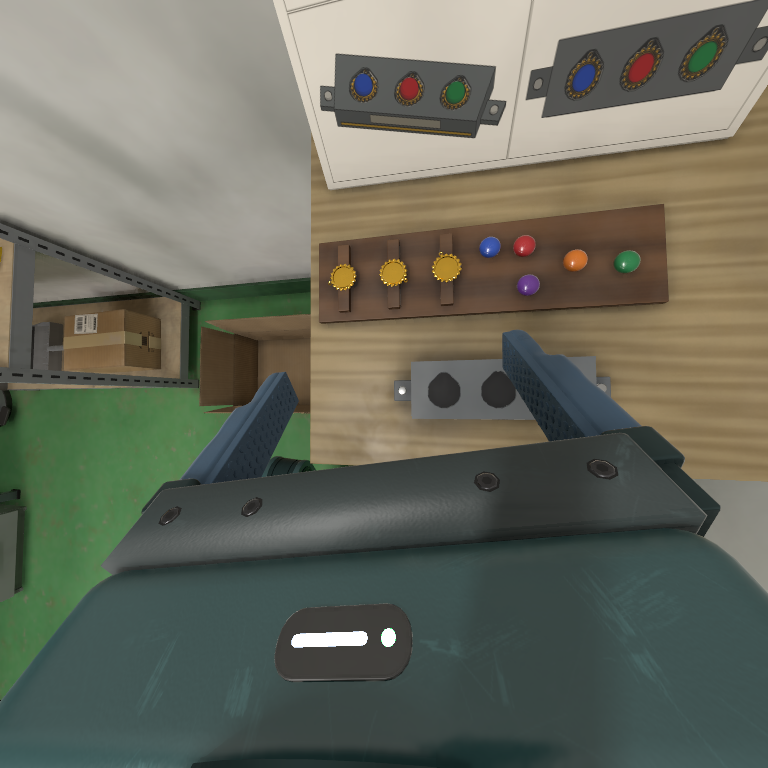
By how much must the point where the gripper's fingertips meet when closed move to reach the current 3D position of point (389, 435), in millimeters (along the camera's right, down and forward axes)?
(2, 69, 192)

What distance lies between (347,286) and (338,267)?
1.01 inches

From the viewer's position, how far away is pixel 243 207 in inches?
27.60

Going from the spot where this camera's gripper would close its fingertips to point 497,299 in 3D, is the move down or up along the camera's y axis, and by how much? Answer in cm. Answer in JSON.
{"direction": "up", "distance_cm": 8.5}

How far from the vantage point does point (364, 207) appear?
1.187 ft

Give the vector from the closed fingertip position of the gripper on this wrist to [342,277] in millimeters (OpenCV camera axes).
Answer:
(-53, -119, 193)

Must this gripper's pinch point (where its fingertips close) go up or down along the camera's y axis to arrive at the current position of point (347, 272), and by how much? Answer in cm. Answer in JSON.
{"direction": "up", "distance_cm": 12.4}

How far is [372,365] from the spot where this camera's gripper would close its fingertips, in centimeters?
20.1

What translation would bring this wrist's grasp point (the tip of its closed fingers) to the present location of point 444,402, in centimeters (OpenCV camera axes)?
(6.1, 2.7, 15.9)

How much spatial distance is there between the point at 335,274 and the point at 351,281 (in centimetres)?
2.3

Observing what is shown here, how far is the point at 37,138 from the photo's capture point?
1.676 feet

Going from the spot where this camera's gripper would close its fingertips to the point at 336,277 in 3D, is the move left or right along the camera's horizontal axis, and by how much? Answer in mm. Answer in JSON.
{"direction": "left", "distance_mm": 61}

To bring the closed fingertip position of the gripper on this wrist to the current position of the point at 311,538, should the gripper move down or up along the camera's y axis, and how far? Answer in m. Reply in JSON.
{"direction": "down", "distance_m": 0.037}

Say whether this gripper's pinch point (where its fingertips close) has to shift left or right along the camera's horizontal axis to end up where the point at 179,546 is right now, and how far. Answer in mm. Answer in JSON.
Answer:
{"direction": "left", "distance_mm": 46}

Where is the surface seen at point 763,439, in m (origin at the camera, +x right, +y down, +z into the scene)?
(0.359, 0.053, 0.276)

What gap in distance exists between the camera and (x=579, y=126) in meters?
0.29

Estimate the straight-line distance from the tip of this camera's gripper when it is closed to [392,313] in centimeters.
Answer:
20.3

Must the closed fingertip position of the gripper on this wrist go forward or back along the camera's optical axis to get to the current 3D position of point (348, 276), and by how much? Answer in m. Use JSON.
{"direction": "forward", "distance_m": 0.191}

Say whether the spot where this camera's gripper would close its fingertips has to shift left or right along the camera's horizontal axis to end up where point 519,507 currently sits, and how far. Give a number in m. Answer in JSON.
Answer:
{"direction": "right", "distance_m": 0.020}

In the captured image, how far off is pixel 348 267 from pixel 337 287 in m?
0.03
